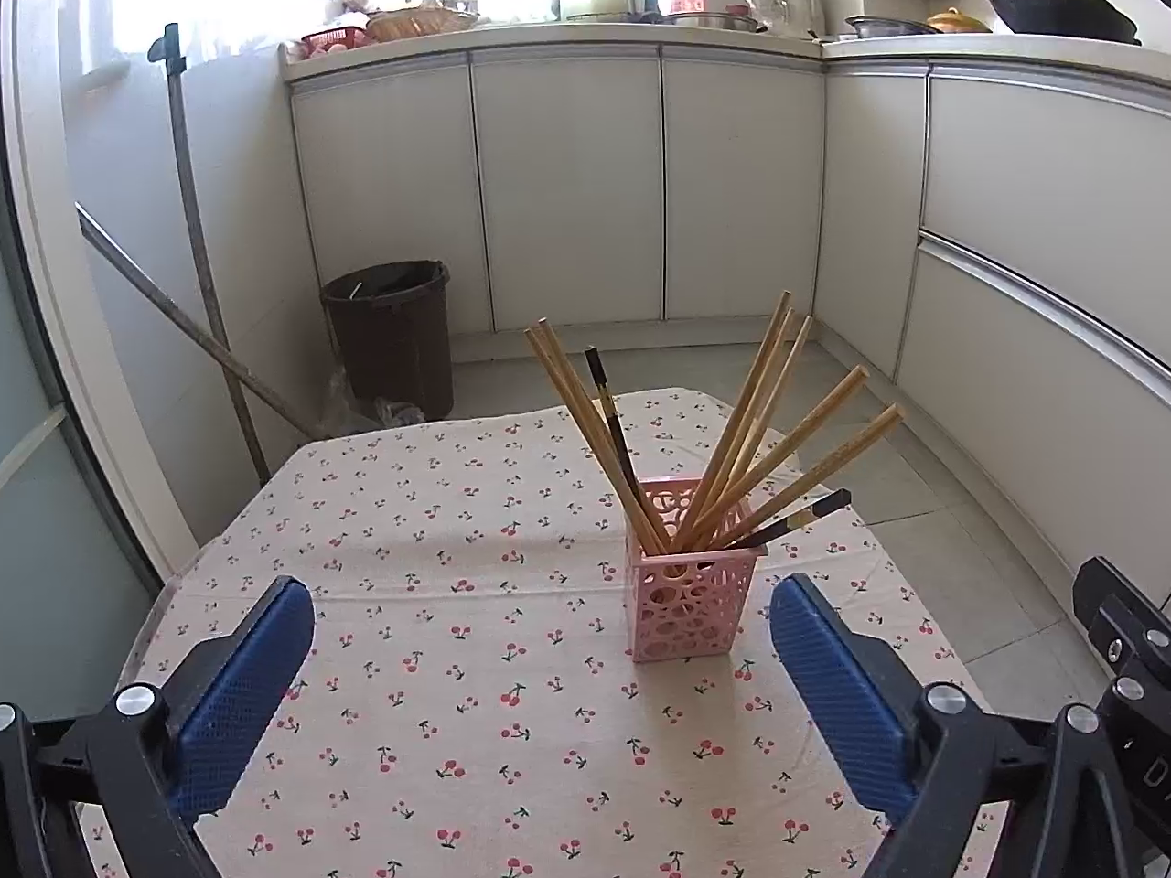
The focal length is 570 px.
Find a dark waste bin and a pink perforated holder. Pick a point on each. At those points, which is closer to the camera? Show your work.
Dark waste bin: at (388, 337), depth ≈ 99.9 cm
Pink perforated holder: at (690, 603), depth ≈ 31.2 cm
Comparison: 31.2 < 99.9
Closer to the camera: pink perforated holder
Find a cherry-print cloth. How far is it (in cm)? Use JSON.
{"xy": [452, 707], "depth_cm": 32.4}
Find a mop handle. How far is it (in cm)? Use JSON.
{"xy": [192, 221], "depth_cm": 55.6}
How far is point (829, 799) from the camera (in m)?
0.239
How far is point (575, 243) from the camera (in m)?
1.206
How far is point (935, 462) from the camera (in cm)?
89.8
